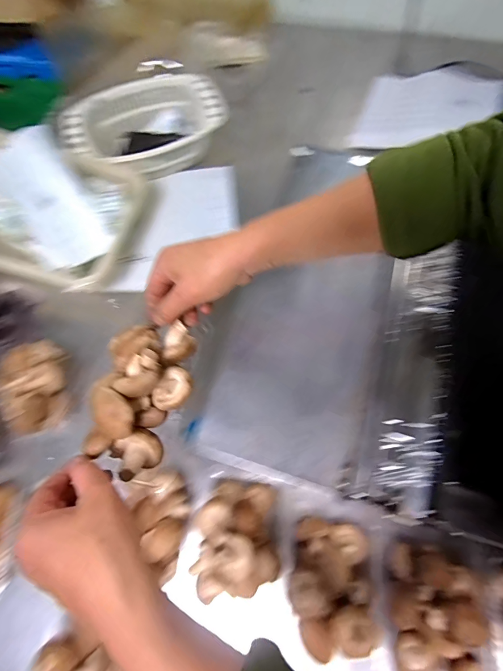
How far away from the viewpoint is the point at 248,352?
15.97 inches

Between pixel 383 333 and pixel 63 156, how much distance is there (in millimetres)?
659

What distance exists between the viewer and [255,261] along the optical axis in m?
0.309

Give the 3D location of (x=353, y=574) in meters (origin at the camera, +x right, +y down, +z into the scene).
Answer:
(0.132, 0.309, 0.431)

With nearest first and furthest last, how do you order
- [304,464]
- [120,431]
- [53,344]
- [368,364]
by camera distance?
[120,431] < [304,464] < [368,364] < [53,344]

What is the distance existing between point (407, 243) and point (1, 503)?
0.638 metres

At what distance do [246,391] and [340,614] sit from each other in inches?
11.85

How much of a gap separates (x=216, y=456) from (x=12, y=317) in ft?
1.565

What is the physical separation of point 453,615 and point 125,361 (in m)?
0.495

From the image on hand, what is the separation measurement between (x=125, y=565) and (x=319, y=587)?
0.288 metres

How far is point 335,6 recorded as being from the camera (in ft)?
3.373

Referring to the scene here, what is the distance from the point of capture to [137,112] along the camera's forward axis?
0.745m

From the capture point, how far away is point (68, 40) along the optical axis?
0.798 meters

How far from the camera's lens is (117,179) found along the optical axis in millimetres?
641

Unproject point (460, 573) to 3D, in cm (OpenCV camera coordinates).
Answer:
(26.8, 30.4, 42.6)

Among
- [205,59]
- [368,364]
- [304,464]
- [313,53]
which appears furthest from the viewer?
[313,53]

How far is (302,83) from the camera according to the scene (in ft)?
2.757

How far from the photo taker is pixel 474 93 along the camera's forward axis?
74.5cm

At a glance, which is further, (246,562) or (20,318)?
(20,318)

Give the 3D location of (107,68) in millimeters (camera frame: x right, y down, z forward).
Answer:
(-346, -640, 798)

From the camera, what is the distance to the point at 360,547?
0.447 m

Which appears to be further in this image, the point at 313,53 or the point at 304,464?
the point at 313,53

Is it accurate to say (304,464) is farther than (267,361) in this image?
No
